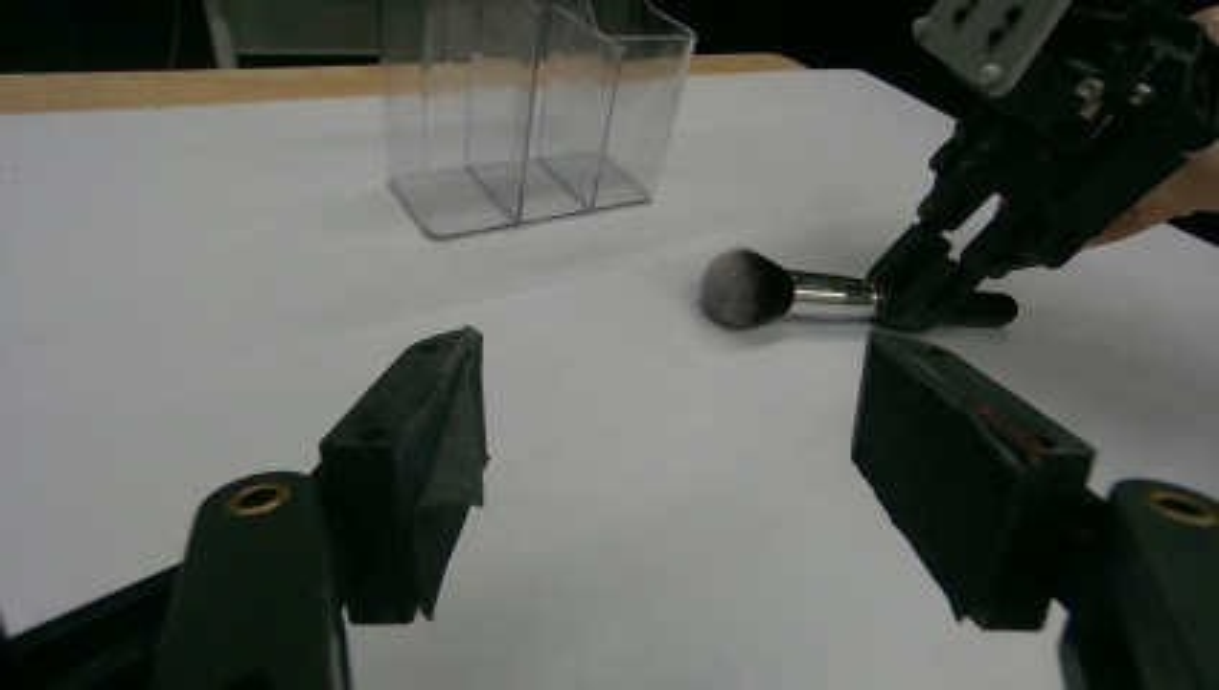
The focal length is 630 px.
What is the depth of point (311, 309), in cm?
22.7
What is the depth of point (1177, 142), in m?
0.21
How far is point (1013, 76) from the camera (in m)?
0.20
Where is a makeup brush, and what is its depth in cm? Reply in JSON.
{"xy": [754, 294], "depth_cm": 26.0}
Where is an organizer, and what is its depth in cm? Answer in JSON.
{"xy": [536, 84], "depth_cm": 24.9}
